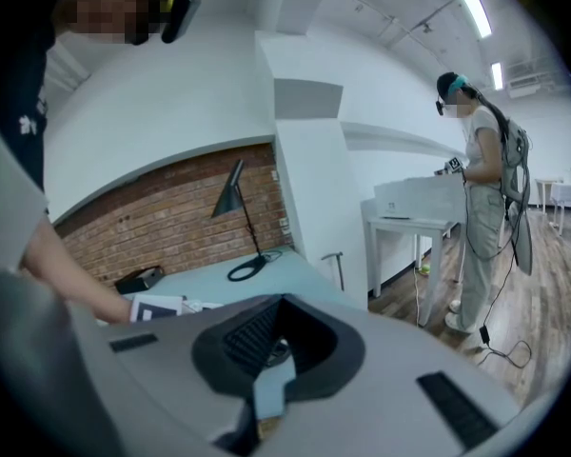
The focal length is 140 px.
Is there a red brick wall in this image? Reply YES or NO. YES
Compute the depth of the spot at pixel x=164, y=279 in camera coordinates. 69.0 centimeters
